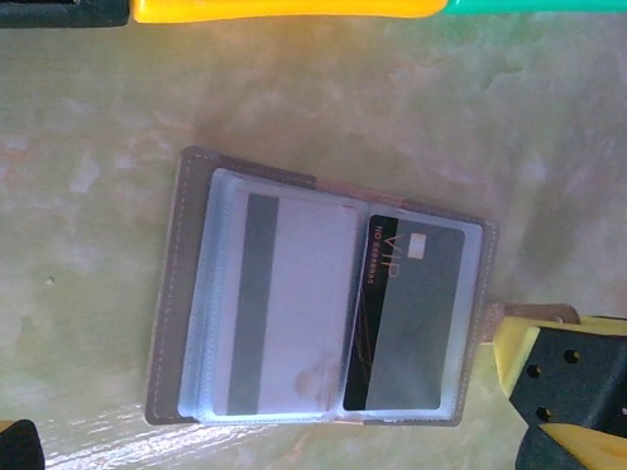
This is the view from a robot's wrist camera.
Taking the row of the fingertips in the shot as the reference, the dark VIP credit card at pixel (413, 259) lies above it.
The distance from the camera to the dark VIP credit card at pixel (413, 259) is 22.2 centimeters.
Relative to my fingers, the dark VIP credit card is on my right.
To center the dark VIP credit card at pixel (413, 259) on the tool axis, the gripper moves 5.9 centimeters to the right and 3.5 centimeters down.
